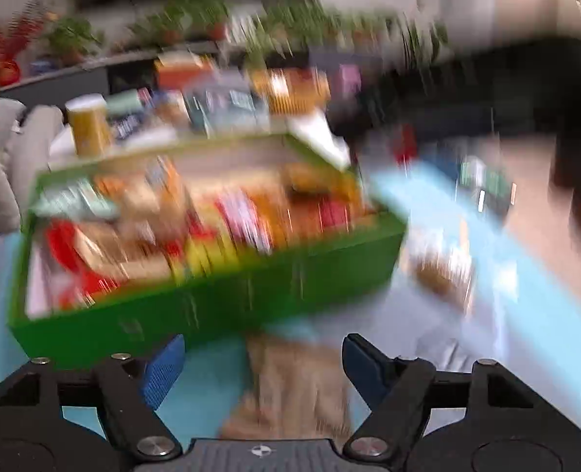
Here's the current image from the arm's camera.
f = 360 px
| estimated depth of the spot at x=112, y=15 | 1723 millimeters |
| distance between the spot at x=112, y=15 and the spot at x=170, y=282 | 2281 millimeters |
| farther from camera (the spot at x=505, y=78 vs the spot at x=104, y=310) | the spot at x=104, y=310 |
| closer: the spot at x=170, y=282 or the spot at x=201, y=6 | the spot at x=170, y=282 |
| estimated depth of the spot at x=224, y=200 | 262 millimeters |
